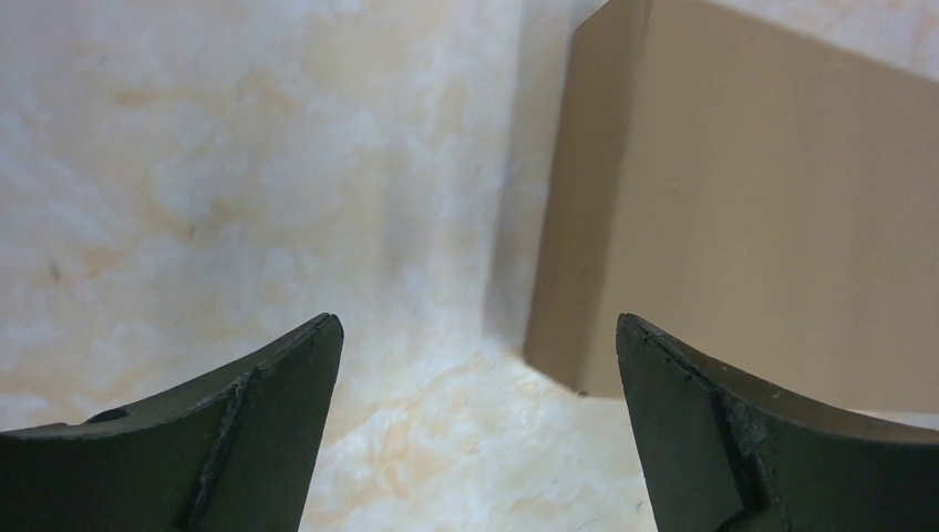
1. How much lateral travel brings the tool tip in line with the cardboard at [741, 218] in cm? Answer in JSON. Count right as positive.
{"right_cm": 12.4}
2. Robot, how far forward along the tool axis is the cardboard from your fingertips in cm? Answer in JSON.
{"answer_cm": 8.0}
